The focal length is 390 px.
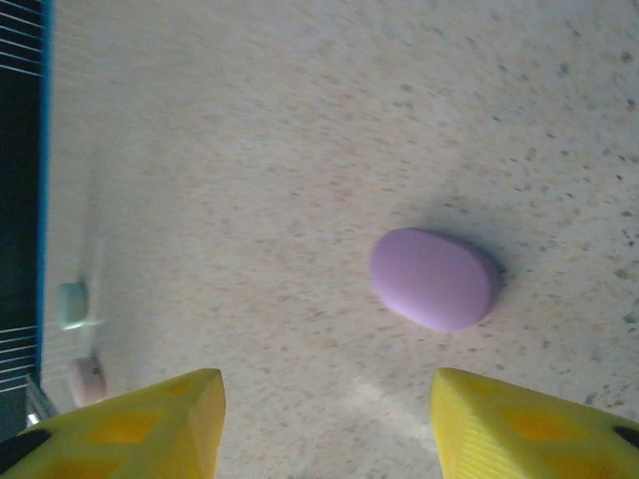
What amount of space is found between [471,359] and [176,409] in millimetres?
154

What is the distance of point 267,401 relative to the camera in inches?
11.08

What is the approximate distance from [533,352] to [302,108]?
0.190 meters

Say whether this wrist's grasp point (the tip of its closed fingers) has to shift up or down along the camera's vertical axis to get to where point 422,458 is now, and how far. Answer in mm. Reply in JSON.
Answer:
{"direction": "down", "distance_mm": 78}

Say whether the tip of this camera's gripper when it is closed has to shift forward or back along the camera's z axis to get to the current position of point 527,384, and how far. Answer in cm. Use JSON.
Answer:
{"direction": "forward", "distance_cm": 7.7}

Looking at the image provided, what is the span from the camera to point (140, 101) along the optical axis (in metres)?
0.395

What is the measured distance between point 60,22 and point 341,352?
2.020 feet

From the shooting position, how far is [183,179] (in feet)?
1.136

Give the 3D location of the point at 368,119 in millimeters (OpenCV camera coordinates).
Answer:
(27, -70, 220)

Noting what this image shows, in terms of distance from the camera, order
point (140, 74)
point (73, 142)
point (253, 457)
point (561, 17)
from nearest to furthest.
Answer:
point (561, 17), point (253, 457), point (140, 74), point (73, 142)

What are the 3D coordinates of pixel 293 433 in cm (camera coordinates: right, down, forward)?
(-1.9, 13.0, 26.6)

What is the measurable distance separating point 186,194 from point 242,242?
8.8cm

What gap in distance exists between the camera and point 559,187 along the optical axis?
16.1 centimetres

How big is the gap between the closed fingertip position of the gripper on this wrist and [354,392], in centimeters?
14.9

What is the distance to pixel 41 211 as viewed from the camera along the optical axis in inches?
25.60

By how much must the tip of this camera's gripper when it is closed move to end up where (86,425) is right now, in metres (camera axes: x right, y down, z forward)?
(-0.041, -0.004, -0.027)

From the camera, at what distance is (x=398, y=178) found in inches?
8.21

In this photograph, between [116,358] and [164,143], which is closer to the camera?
[164,143]

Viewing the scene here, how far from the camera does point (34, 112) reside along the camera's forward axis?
631mm

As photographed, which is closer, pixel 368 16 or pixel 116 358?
pixel 368 16

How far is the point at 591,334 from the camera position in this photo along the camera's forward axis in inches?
6.10

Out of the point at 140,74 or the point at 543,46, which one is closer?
the point at 543,46

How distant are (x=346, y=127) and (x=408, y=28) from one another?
60 millimetres

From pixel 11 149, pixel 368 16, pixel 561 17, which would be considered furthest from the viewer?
pixel 11 149

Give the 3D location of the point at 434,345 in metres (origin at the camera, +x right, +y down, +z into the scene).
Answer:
(0.058, 0.052, 0.198)

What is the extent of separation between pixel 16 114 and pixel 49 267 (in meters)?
0.251

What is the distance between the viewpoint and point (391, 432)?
21.5cm
